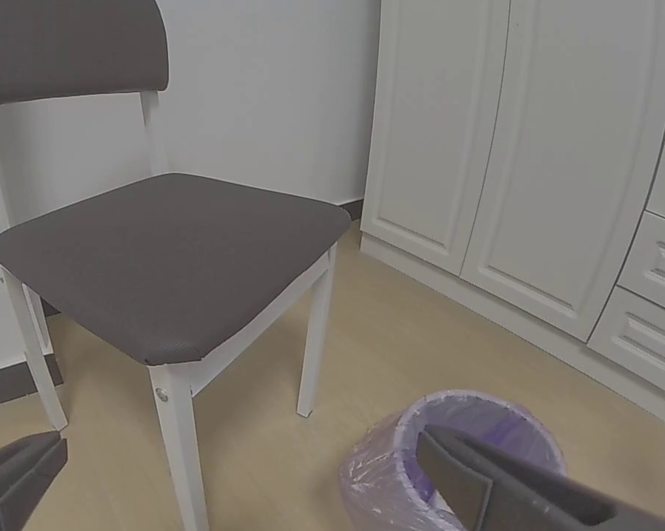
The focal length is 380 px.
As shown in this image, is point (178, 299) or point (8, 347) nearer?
point (178, 299)

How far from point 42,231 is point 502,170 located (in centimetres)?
101.7

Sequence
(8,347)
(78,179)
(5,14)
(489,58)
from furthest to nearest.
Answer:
(489,58), (78,179), (8,347), (5,14)

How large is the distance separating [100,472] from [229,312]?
0.50m

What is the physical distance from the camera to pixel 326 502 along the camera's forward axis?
1.951ft

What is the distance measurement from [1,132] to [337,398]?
0.95 m

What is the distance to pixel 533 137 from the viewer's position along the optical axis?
89.2cm

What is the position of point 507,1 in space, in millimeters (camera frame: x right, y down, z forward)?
(458, -620, 805)

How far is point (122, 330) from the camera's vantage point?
0.903 ft

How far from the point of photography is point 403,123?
1135 millimetres

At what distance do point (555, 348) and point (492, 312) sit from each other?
0.21 meters

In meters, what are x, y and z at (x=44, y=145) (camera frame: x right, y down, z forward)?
(-0.652, -0.283, 0.696)

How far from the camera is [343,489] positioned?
415mm

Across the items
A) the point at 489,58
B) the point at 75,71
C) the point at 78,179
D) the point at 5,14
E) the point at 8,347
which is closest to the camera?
the point at 5,14

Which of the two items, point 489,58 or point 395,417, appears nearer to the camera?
point 395,417

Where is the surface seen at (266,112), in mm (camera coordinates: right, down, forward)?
(-189, -475, 1132)

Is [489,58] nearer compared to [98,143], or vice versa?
[98,143]

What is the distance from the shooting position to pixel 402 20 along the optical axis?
3.307ft

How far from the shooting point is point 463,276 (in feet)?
3.78

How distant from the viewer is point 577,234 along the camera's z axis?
34.90 inches

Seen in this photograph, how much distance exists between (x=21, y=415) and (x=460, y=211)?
119.9 cm

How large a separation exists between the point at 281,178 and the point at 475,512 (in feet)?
4.18

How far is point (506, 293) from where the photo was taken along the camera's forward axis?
3.483 ft
